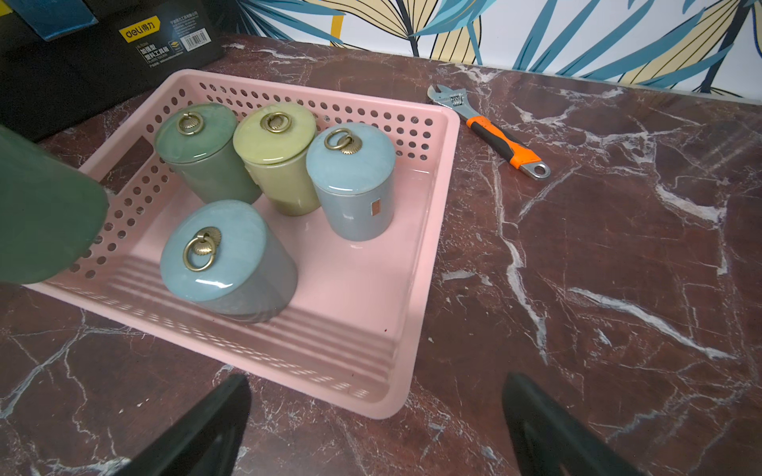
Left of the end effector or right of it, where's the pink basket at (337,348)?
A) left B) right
A)
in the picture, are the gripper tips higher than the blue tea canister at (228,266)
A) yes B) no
B)
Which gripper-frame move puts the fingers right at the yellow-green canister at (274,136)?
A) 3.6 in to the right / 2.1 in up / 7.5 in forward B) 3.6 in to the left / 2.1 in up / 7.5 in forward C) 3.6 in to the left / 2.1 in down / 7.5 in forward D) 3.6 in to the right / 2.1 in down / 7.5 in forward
B)
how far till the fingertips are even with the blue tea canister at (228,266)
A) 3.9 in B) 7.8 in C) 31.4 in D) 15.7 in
A)
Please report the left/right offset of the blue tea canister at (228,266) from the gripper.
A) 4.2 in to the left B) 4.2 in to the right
A)
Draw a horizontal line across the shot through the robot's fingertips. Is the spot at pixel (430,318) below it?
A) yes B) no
B)
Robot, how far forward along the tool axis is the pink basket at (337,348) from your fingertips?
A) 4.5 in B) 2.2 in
A)
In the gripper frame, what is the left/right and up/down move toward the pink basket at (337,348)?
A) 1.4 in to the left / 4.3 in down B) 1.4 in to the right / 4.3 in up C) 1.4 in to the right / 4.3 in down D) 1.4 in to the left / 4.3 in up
A)
